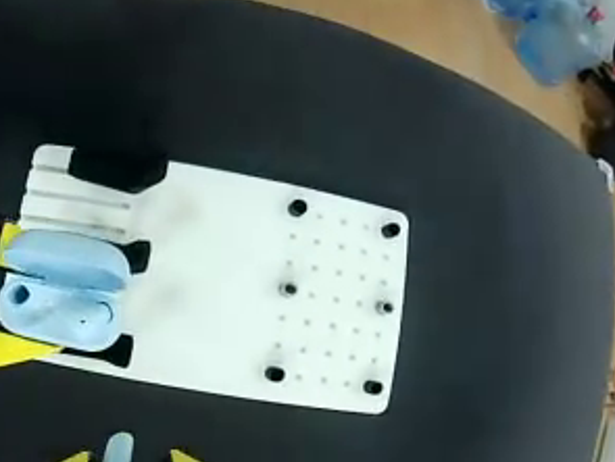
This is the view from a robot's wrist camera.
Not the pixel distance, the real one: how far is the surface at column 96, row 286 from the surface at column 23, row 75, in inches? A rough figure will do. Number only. 10
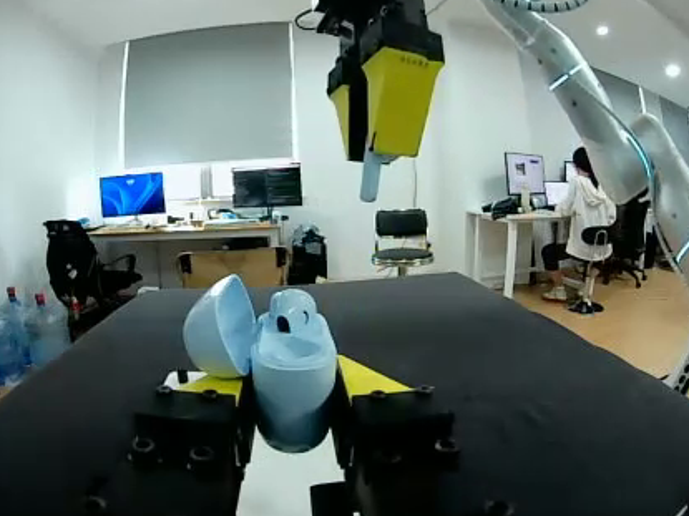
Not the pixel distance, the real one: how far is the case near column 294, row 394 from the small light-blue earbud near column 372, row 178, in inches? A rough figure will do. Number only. 3
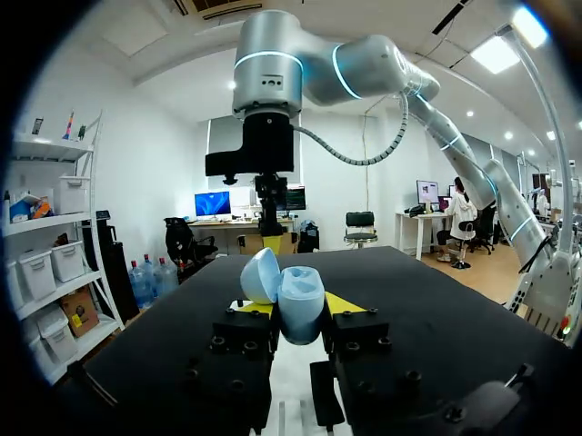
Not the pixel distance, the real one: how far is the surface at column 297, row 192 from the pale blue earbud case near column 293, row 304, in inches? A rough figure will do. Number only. 97
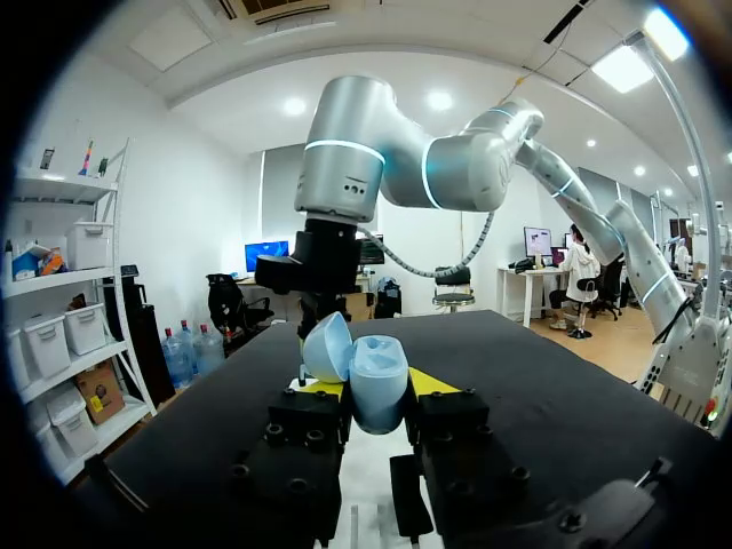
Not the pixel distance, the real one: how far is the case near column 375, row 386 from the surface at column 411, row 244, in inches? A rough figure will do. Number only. 110
